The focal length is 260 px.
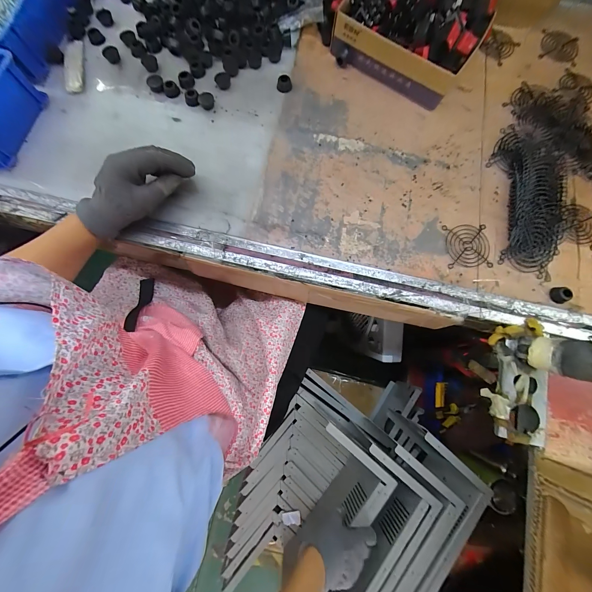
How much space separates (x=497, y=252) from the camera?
389mm

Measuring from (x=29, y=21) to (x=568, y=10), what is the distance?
930 millimetres

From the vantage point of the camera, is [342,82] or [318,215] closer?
[318,215]

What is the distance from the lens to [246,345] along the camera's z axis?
422mm

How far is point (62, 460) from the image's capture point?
0.430 feet

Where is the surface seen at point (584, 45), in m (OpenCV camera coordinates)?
(0.530, -0.461, 0.476)

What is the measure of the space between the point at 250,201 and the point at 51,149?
1.063 feet

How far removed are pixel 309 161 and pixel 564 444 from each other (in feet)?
1.74

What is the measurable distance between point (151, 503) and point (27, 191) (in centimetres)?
46.7

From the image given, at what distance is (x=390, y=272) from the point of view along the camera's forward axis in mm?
374

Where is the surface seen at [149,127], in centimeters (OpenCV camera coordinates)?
(-23.7, -27.2, 41.9)

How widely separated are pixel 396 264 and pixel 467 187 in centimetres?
18.1

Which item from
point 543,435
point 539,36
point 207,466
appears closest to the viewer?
point 207,466

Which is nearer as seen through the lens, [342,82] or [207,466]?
[207,466]

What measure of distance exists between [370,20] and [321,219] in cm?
33.0

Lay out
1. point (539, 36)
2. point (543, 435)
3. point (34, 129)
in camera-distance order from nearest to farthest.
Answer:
point (543, 435) → point (34, 129) → point (539, 36)

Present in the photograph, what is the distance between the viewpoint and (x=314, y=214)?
395mm

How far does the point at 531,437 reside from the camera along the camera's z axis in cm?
33.9

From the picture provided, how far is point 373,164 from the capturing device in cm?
41.4

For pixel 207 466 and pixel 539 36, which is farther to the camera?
pixel 539 36

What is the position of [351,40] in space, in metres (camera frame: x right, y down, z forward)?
(0.090, -0.419, 0.423)

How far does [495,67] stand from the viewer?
1.529 feet

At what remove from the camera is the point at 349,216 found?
395mm
